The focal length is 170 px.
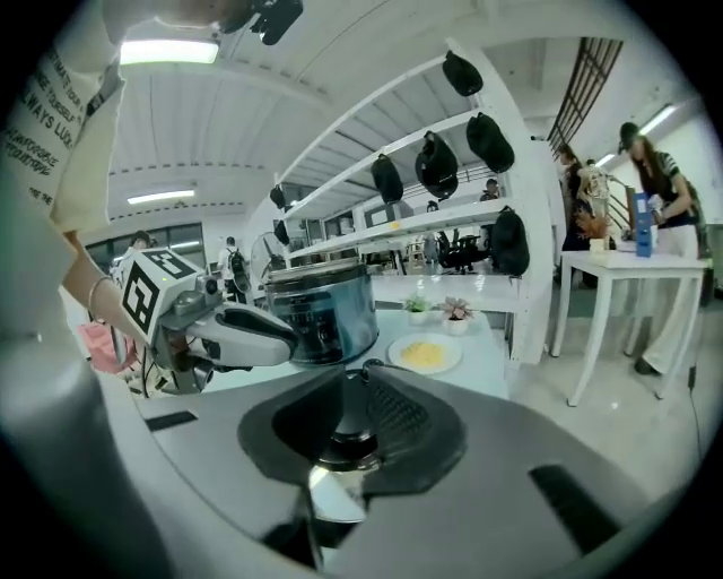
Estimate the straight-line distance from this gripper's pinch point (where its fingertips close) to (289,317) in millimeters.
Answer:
218

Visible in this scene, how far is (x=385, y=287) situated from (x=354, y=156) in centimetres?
131.8

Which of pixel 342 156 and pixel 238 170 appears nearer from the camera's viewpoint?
pixel 342 156

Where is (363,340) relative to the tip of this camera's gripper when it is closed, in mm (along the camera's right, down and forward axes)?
(17, 63, 241)

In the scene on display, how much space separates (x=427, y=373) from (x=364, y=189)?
145.4 cm

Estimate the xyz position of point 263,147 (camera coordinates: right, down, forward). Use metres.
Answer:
(-1.532, -2.239, 2.116)

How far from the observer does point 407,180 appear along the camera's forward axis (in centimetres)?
122.9

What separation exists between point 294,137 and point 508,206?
3.002 meters

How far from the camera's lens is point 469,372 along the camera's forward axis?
26.0cm

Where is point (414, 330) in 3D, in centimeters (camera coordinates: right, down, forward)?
(15.7, 12.8, 45.9)

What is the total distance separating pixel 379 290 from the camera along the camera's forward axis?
4.001ft

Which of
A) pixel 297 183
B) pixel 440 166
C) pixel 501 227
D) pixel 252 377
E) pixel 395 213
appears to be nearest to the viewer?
pixel 252 377

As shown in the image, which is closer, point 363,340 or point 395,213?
point 363,340

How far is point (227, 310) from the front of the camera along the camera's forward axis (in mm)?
184

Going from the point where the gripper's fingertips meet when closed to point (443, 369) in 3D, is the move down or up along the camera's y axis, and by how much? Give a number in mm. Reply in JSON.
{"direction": "down", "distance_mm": 102}

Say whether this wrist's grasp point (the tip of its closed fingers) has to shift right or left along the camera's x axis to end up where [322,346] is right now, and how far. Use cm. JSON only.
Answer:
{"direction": "left", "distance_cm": 5.9}

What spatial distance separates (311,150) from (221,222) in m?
4.126

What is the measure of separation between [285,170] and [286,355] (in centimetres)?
394.0

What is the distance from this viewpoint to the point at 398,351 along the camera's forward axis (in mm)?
365

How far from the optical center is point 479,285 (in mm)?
907

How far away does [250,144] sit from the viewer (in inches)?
75.79

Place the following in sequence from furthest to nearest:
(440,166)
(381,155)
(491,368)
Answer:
(381,155) > (440,166) > (491,368)

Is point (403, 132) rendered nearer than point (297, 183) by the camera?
Yes

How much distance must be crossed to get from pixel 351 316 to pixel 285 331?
0.143m

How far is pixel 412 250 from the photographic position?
555.0cm

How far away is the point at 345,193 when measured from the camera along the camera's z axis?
1374 mm

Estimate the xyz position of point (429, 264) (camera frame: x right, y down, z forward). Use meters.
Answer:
(2.391, -0.715, 5.437)
